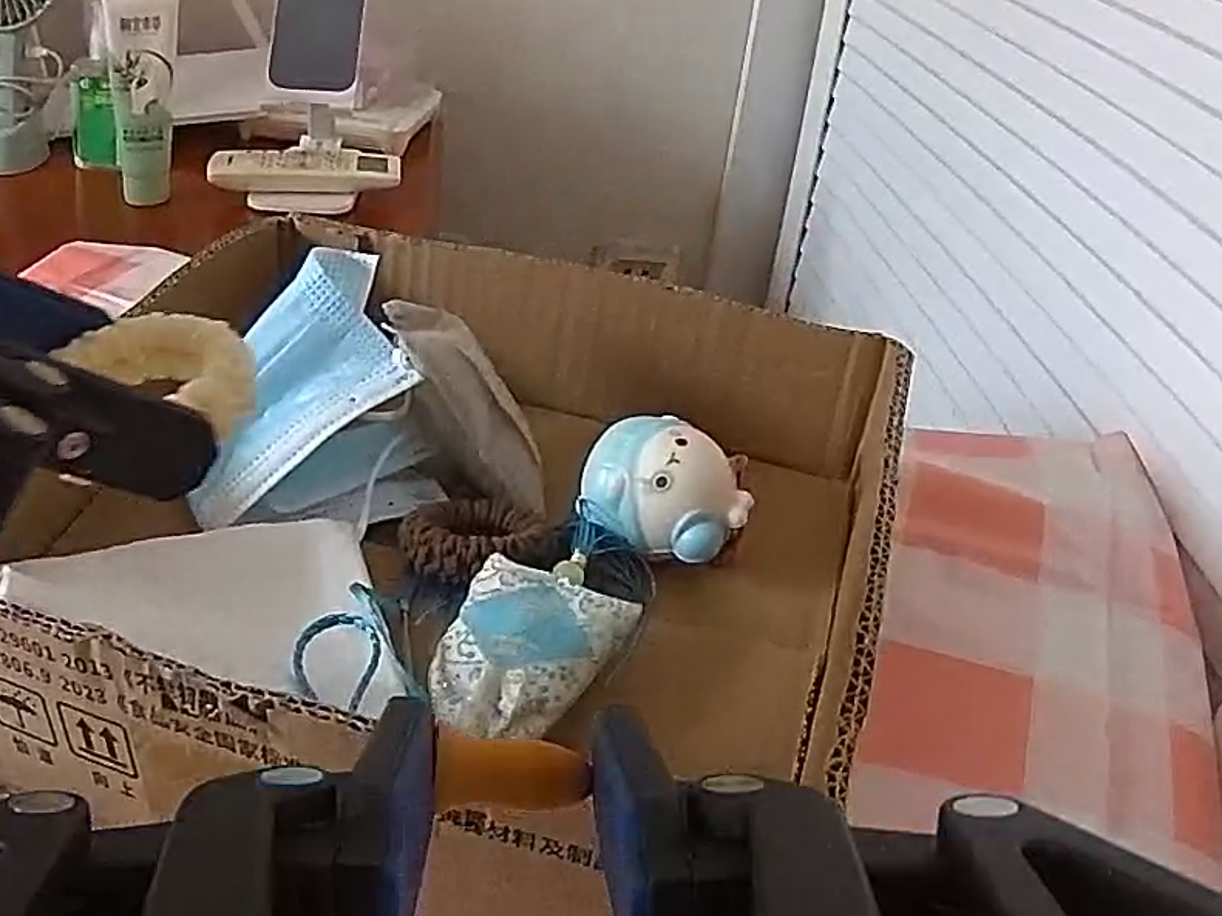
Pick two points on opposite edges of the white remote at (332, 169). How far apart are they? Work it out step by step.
Real span ~ 13.5 cm
Endpoints: (207, 169), (400, 169)
Span in pixels = 400 - 207 = 193 px
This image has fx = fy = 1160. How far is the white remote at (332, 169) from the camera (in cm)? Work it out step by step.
Depth = focal length * real span / span in pixels = 1160 * 13.5 / 193 = 81.1 cm
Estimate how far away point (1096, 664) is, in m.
0.36
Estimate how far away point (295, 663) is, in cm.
30.0
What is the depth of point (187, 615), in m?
0.30
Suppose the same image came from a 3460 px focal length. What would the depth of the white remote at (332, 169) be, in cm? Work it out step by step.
Depth = focal length * real span / span in pixels = 3460 * 13.5 / 193 = 242.0 cm
